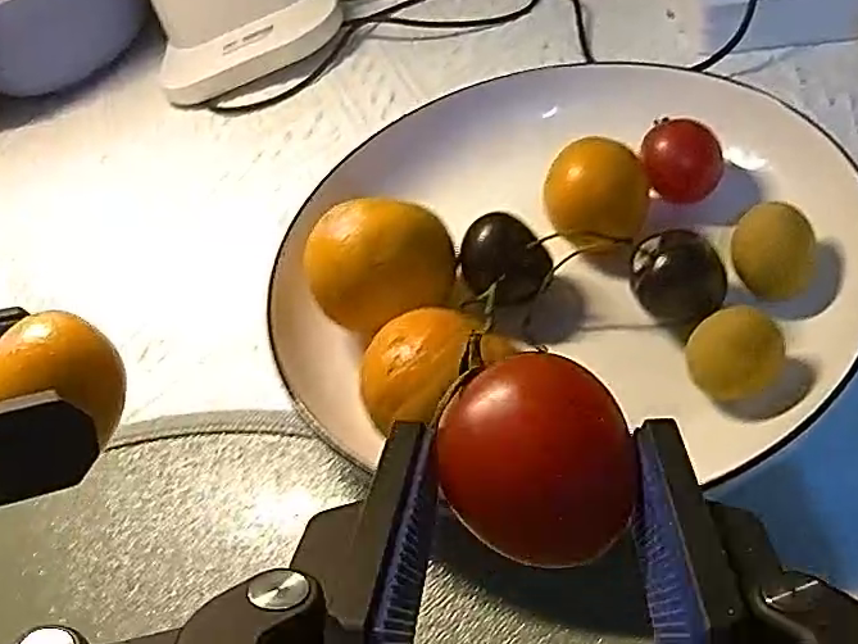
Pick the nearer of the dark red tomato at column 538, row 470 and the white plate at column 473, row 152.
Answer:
The dark red tomato
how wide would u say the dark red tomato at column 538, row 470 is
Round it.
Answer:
3 cm
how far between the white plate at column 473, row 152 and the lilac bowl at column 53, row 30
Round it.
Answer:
26 cm
